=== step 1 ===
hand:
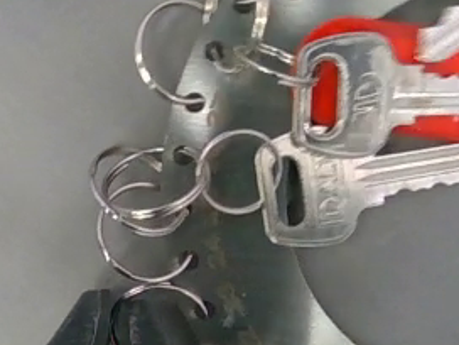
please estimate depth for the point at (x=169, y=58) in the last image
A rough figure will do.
0.15 m
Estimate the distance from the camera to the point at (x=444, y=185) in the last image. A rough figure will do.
0.15 m
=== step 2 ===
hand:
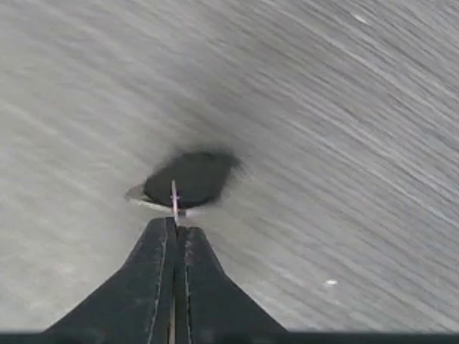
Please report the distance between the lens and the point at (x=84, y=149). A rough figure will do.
0.20 m
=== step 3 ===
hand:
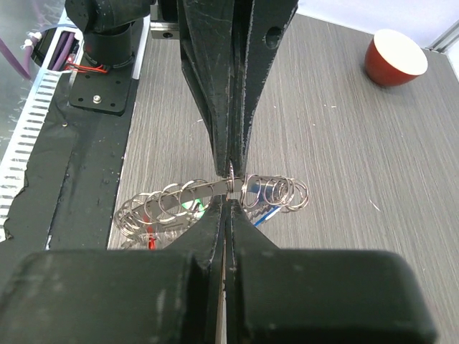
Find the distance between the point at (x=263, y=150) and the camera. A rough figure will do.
0.42 m
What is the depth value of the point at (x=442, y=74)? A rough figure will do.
0.65 m
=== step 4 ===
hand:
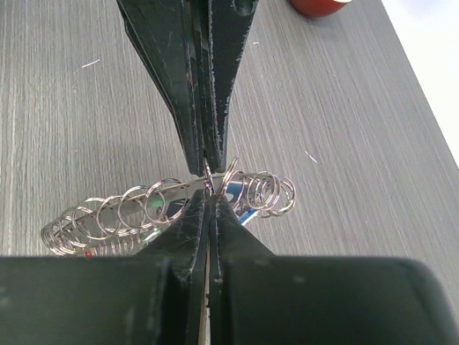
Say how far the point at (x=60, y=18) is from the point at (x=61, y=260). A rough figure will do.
0.42 m
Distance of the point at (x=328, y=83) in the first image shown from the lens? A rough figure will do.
0.14 m
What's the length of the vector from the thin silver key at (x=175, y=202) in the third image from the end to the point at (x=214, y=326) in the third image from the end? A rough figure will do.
0.12 m
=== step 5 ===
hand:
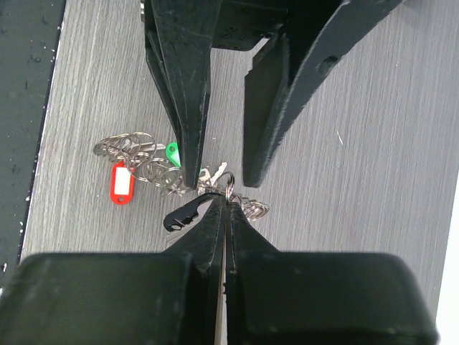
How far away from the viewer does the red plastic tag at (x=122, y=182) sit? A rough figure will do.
0.30 m
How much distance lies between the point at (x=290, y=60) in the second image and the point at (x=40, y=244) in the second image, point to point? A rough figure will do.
0.11 m
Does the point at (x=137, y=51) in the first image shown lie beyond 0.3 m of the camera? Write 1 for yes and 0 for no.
0
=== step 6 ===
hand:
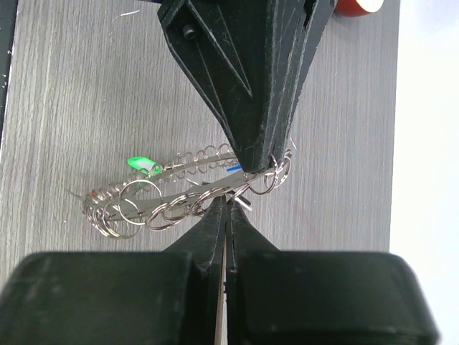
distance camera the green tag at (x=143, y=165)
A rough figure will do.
0.32 m
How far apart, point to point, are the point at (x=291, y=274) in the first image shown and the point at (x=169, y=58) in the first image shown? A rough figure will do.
0.05 m
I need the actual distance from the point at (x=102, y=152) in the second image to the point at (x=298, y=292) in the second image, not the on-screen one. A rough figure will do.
0.08 m
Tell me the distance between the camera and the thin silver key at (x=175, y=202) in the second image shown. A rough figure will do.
0.20 m
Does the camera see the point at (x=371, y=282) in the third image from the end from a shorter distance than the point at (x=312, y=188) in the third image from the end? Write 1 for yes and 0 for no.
1
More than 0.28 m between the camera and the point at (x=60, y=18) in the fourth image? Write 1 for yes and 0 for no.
1
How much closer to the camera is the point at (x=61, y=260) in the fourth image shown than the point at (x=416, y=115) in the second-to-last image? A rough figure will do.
0.46 m
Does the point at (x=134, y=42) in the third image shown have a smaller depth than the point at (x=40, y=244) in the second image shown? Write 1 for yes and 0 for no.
0
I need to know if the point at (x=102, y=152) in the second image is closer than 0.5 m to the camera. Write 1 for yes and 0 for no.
1
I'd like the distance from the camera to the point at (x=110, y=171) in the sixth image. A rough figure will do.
0.30 m
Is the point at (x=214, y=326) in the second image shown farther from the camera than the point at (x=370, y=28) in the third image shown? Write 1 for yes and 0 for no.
0
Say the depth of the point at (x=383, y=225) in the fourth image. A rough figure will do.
0.47 m
